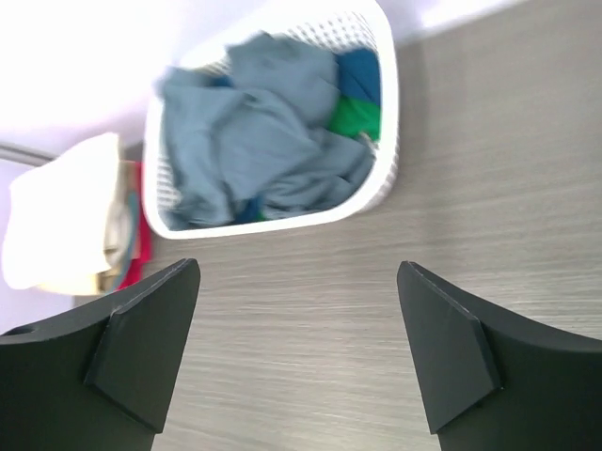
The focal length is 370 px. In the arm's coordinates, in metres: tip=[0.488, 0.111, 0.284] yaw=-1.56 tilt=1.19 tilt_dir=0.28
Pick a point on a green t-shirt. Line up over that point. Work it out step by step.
Green t-shirt: at (353, 117)
Where the gripper would land: (447, 295)
Error right in the image ~ -0.072 m
Error up in the image ~ 0.193 m
Image right, in the arm's axes = (cos(yaw), sin(yaw)) = (cos(-1.56), sin(-1.56)) = (0.011, -1.000)
Image up, in the arm's axes = (-sin(yaw), cos(yaw)) = (1.000, 0.011)
Move = error right * image right + error up * image up = -0.072 * (0.011, -1.000) + 0.193 * (1.000, 0.011) = (0.192, 0.074) m
New position = tip + move = (0.488, 0.111) + (0.192, 0.074) = (0.680, 0.185) m
Length of the move = sqrt(0.192**2 + 0.074**2) = 0.206 m
Already lined up (within 0.02 m)? 0.206 >= 0.02, so no
